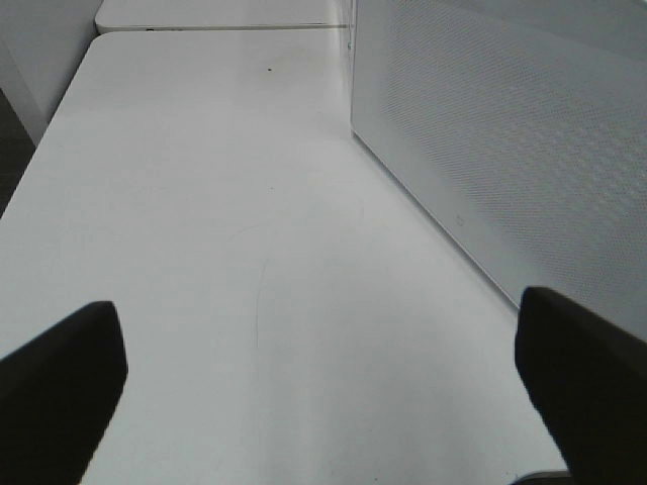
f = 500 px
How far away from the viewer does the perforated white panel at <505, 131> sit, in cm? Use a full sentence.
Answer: The distance from the camera to the perforated white panel at <505, 131> is 33.9 cm.
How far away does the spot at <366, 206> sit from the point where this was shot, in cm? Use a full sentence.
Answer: The spot at <366, 206> has a depth from the camera of 47.9 cm.
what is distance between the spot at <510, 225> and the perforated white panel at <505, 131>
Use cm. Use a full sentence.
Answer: The segment joining the spot at <510, 225> and the perforated white panel at <505, 131> has a length of 7.3 cm.
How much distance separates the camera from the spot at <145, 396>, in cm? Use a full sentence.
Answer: The spot at <145, 396> is at a depth of 35.9 cm.
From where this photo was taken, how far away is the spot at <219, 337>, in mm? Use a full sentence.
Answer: The spot at <219, 337> is at a depth of 389 mm.
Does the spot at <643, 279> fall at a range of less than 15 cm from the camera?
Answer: no
